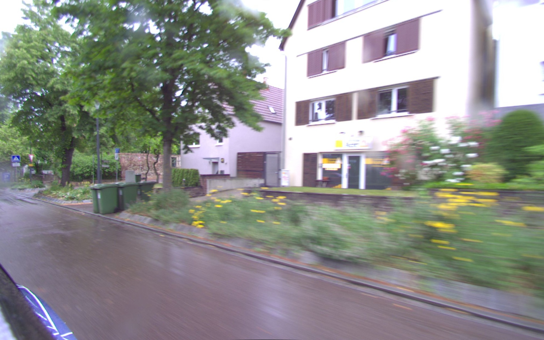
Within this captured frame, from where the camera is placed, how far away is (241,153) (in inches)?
851

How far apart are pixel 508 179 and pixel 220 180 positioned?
12827mm

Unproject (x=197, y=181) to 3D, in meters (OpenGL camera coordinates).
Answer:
(-4.70, -0.82, -18.94)

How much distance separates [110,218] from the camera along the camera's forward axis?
1032cm

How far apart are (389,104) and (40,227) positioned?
15376mm

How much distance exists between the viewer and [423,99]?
11.7 meters

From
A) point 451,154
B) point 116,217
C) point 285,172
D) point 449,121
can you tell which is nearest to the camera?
point 451,154

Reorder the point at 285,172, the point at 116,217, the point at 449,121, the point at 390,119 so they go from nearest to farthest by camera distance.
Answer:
the point at 449,121, the point at 116,217, the point at 390,119, the point at 285,172

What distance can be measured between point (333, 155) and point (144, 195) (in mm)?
9261

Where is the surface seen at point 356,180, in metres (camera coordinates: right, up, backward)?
(4.43, -0.57, -14.19)

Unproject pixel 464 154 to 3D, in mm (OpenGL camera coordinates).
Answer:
(6287, 443, -9046)

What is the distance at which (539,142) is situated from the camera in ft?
23.3

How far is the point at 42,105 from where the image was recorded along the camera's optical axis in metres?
18.1

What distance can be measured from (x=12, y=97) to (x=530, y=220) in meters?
24.1

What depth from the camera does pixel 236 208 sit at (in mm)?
7563

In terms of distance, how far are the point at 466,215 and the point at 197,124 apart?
9357 millimetres

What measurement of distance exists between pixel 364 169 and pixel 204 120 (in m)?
7.86

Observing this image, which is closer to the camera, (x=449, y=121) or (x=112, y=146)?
(x=449, y=121)

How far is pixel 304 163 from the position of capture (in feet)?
52.3

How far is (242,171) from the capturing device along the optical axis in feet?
67.9

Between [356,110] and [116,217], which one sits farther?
[356,110]

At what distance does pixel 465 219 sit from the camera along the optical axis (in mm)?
3916

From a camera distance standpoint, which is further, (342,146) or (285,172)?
(285,172)
